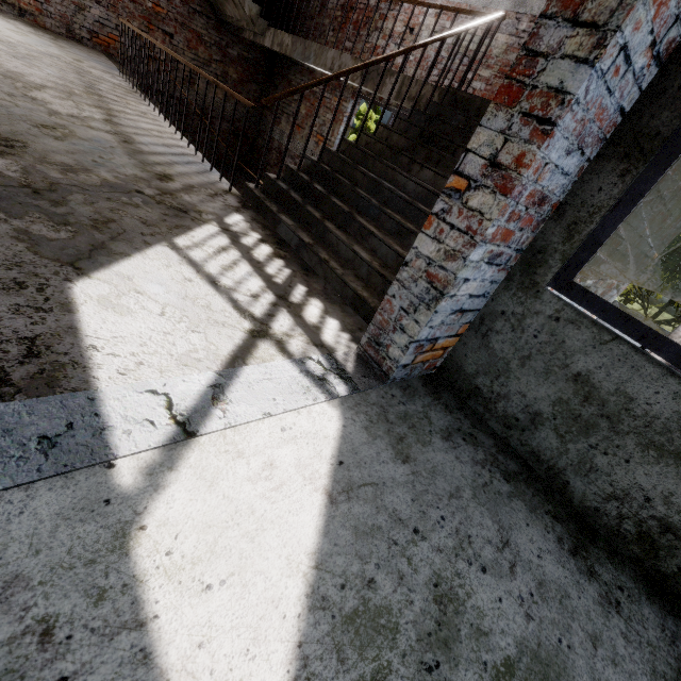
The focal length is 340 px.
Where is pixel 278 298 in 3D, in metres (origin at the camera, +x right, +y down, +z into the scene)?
(-0.40, -0.27, 2.21)

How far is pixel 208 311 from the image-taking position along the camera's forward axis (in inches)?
71.5

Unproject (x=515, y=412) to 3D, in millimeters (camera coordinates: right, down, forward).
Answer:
(995, 408, 1937)

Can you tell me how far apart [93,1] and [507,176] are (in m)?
10.3

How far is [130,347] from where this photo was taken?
1419 millimetres

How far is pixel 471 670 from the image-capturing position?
100cm

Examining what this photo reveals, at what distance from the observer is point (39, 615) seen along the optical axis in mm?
752

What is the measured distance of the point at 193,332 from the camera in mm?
1641

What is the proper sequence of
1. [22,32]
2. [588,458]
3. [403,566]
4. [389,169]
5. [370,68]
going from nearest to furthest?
[403,566] → [588,458] → [389,169] → [370,68] → [22,32]

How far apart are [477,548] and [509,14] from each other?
718cm

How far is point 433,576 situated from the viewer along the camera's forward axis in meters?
1.18

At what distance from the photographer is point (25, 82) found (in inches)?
144

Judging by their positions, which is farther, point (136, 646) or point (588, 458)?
point (588, 458)

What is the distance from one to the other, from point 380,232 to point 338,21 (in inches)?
311

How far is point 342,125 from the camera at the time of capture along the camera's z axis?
789cm

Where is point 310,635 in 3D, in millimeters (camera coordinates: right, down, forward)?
(-81, 793, 914)

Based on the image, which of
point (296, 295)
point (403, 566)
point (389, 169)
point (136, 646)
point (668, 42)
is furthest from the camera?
point (389, 169)

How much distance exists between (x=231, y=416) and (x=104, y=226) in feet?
5.19

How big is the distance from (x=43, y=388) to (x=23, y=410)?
9 centimetres

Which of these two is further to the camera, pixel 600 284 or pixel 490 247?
pixel 600 284

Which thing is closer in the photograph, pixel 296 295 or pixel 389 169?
pixel 296 295

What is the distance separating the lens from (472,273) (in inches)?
65.1

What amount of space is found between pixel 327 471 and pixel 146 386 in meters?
0.77
